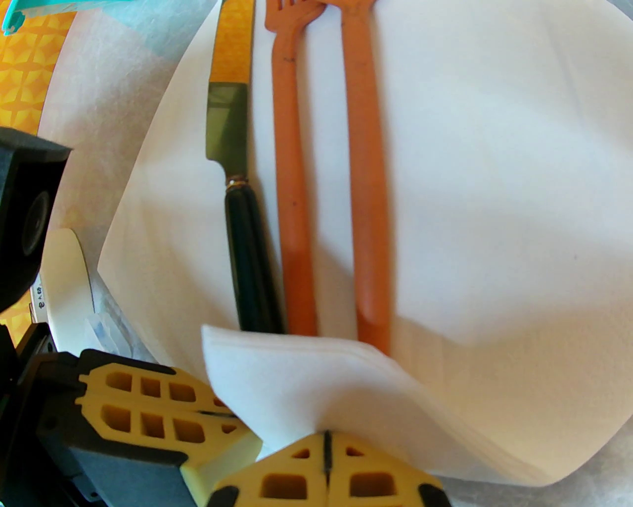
The napkin at (494, 198) vs the knife at (249, 257): is the first one farther from the camera?
[A] No
[B] Yes
Answer:
A
How far is the point at (208, 83) from me, looking through this camera?
[A] 16.6 centimeters
[B] 9.9 centimeters
Answer:
B
Looking at this photo, would you say the point at (259, 438) is nearer to the camera than the point at (534, 404)?
[A] Yes
[B] No
Answer:
B
Does the point at (513, 382) fall at a range of less than 3 centimeters from the camera?
[A] Yes
[B] No
Answer:
B
Which one is more in the foreground, the point at (546, 372) or the point at (106, 82)?
[A] the point at (106, 82)
[B] the point at (546, 372)
Answer:
B
Depth of the point at (270, 130) from the viewer?
[A] 9.2 centimeters
[B] 2.2 centimeters
[C] 4.4 centimeters
Answer:
A
